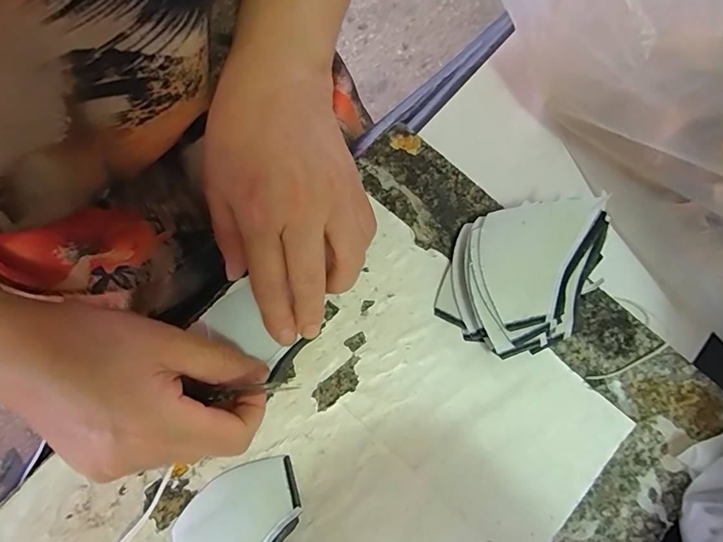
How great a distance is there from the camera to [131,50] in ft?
0.713

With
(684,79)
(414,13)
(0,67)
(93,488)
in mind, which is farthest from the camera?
(414,13)

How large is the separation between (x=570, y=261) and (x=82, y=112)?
28.6cm

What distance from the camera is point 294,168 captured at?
0.751 feet

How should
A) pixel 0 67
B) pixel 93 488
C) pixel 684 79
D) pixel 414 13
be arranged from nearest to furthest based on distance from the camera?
pixel 0 67
pixel 684 79
pixel 93 488
pixel 414 13

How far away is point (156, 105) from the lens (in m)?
0.236

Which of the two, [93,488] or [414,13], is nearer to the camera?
[93,488]

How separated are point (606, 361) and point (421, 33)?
1206mm

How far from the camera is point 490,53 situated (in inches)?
14.21

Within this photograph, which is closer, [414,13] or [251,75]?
[251,75]

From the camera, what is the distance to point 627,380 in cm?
27.0

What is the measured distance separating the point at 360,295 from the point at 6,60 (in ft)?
0.680

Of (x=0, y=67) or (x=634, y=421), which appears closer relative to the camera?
(x=0, y=67)

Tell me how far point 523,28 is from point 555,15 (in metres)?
0.034

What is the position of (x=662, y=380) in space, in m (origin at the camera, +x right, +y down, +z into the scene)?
(0.191, 0.070, 0.270)

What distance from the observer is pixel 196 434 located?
205 mm

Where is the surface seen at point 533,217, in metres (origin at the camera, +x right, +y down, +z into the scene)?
(0.107, -0.033, 0.271)

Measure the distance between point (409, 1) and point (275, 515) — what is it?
1375mm

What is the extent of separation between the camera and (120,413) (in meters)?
0.192

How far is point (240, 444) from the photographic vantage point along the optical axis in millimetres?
222

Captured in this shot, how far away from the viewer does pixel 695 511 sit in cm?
24.7

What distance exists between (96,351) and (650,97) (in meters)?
0.320

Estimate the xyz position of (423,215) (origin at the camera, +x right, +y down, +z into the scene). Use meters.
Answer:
(0.042, -0.037, 0.300)
